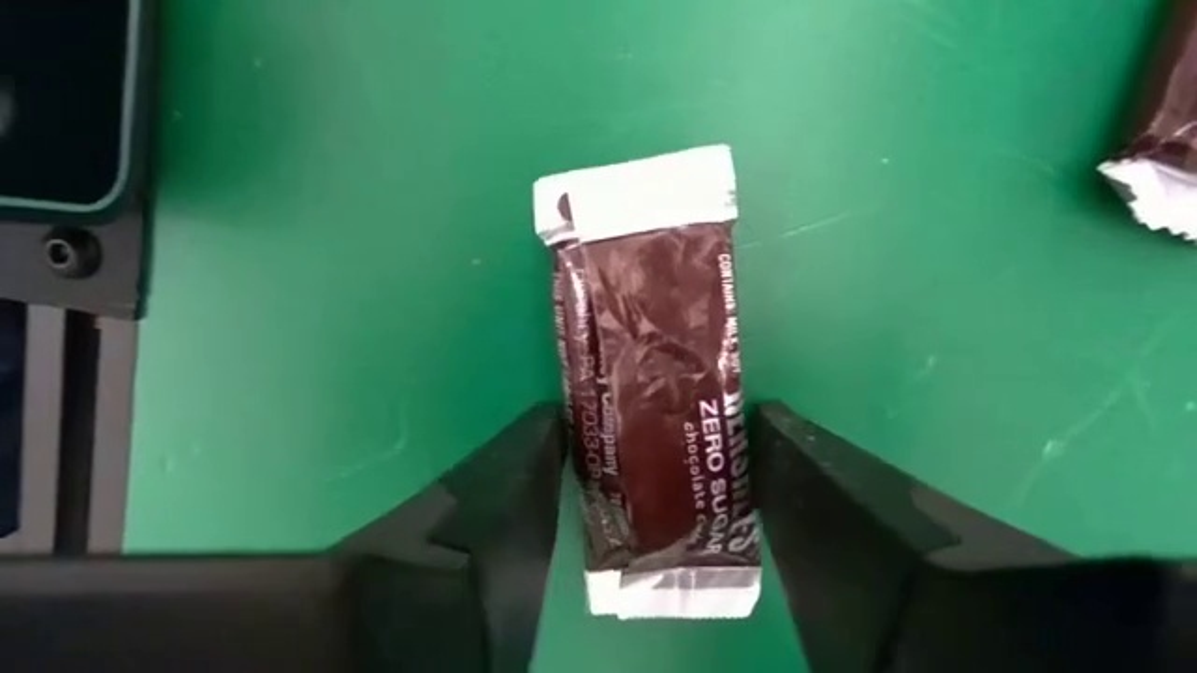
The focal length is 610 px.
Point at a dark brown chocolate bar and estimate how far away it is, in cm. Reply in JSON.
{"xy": [633, 217], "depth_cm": 8.5}
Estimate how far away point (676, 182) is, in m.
0.084
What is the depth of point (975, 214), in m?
0.096
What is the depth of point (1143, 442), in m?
0.102
